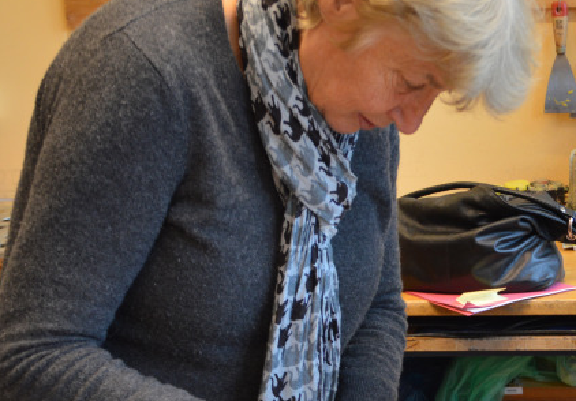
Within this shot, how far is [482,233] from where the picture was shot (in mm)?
2307

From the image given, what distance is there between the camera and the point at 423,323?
2334mm

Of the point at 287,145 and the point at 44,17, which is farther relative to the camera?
the point at 44,17

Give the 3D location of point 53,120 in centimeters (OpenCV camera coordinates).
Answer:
(-23, -8, 117)

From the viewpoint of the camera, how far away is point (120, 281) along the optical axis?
1159 mm

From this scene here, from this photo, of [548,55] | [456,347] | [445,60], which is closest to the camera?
[445,60]

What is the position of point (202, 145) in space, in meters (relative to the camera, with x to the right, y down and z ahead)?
(-0.09, -0.06, 1.18)

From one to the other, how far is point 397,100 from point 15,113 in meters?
2.13

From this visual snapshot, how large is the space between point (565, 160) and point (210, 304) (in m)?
1.82

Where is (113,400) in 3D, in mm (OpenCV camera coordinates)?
(-172, 200, 1144)

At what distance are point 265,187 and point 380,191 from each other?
0.21 meters

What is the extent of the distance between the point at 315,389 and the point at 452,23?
485 mm

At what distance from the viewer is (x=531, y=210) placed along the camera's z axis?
2338mm

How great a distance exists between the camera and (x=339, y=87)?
48.0 inches

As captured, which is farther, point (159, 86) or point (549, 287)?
point (549, 287)

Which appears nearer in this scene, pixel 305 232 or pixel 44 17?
pixel 305 232

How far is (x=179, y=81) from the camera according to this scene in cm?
116

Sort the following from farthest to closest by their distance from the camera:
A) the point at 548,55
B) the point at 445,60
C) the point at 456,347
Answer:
the point at 548,55 > the point at 456,347 > the point at 445,60

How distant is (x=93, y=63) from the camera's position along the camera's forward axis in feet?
3.80

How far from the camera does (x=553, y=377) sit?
240cm

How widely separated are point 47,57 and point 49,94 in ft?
6.40

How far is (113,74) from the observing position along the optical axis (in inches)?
45.0

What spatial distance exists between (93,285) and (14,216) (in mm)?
178
